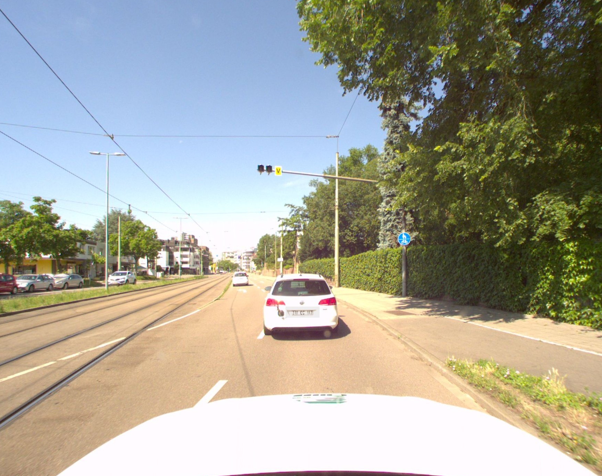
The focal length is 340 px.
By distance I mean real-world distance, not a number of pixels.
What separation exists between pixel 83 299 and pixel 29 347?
40.0ft

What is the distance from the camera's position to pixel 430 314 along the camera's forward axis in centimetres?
940

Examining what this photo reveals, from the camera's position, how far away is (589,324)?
270 inches

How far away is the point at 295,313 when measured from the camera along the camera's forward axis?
671 centimetres

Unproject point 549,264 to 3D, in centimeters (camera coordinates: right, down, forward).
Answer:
(645, 68, 838)

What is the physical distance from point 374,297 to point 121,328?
9994 millimetres

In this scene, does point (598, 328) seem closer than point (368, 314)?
Yes

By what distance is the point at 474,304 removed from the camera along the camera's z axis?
10946 millimetres

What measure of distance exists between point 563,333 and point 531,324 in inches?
39.6

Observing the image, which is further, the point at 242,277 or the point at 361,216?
the point at 361,216

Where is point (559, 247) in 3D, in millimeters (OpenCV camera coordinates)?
(6574, 246, 8240)

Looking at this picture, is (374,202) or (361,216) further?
(361,216)

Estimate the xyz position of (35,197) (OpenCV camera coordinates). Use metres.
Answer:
(-27.16, -3.99, 36.19)

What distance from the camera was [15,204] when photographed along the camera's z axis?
41100mm

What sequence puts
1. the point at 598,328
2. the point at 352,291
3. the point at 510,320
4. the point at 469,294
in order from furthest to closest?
1. the point at 352,291
2. the point at 469,294
3. the point at 510,320
4. the point at 598,328

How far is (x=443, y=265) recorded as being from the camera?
1340cm

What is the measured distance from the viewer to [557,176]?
358 inches

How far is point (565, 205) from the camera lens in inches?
301

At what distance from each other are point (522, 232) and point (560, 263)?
1.65 metres

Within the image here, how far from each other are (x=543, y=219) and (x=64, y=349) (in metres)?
11.1

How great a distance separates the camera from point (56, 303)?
1535cm

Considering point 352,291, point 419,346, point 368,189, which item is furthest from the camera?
point 352,291

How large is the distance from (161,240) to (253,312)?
224ft
